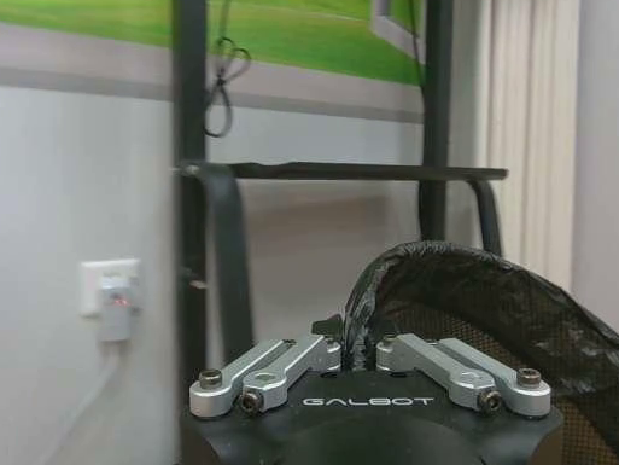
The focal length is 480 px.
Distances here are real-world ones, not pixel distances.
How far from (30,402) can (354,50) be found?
0.84m

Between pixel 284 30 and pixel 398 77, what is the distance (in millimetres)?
292

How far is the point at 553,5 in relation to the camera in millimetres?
1059

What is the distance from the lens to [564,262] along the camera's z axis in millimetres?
1174

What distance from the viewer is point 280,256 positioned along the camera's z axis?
0.93 m

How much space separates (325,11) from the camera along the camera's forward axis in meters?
0.92

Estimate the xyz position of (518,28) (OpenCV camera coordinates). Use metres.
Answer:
(0.459, -0.448, 1.009)

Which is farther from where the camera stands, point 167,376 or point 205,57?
point 167,376

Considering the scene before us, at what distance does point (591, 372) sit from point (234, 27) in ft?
2.51

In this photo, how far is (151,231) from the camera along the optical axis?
79.5 cm

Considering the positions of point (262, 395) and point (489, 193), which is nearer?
point (262, 395)

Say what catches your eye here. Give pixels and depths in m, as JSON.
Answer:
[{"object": "wall socket", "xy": [110, 286], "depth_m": 0.752}, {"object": "bin", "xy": [520, 335], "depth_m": 0.307}]

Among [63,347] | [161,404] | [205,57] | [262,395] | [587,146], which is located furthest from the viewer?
[587,146]

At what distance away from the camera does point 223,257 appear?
574 millimetres

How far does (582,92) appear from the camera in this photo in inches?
45.80

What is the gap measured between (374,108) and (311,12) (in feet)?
0.76

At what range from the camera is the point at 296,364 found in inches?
6.97

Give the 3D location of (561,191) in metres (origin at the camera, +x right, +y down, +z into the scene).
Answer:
(0.624, -0.101, 1.144)
